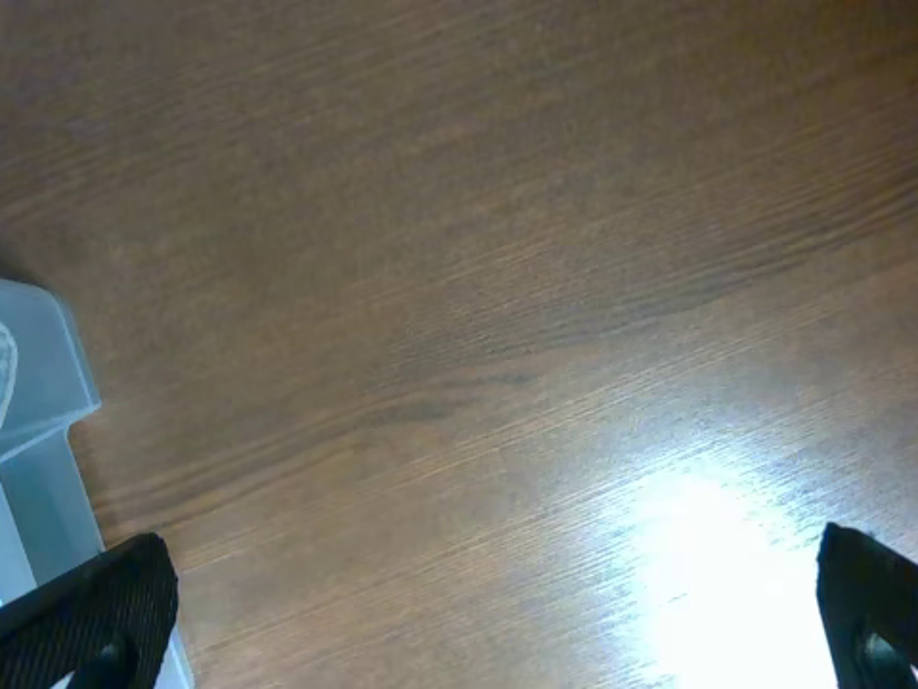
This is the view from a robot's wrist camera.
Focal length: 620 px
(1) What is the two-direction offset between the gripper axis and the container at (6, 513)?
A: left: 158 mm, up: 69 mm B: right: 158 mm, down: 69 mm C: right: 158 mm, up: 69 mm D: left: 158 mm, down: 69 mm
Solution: D
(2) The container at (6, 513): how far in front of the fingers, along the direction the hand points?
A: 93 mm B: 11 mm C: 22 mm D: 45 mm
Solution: A
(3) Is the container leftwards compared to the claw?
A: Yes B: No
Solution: A
